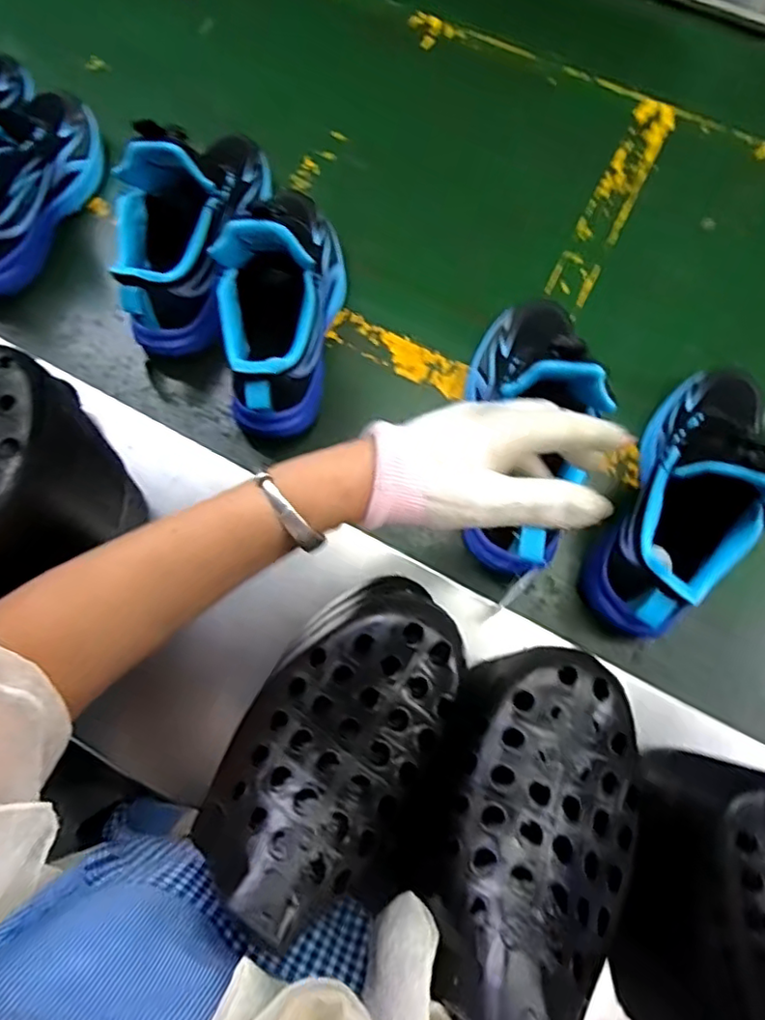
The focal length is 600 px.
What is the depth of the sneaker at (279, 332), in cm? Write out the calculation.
Opposite edges: (271, 197), (302, 436)
Actual span parallel to the image plane ~ 20.5 cm
Apparent span = sqrt((302 - 271)**2 + (436 - 197)**2) = 241 px
Distance from the camera = focal length * actual span / apparent span = 600 * 20.5 / 241 = 51.0 cm
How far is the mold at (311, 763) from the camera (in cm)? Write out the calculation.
Opposite edges: (415, 581), (242, 927)
Actual span parallel to the image plane ~ 17.0 cm
Apparent span = sqrt((415 - 242)**2 + (927 - 581)**2) = 387 px
Distance from the camera = focal length * actual span / apparent span = 600 * 17.0 / 387 = 26.4 cm
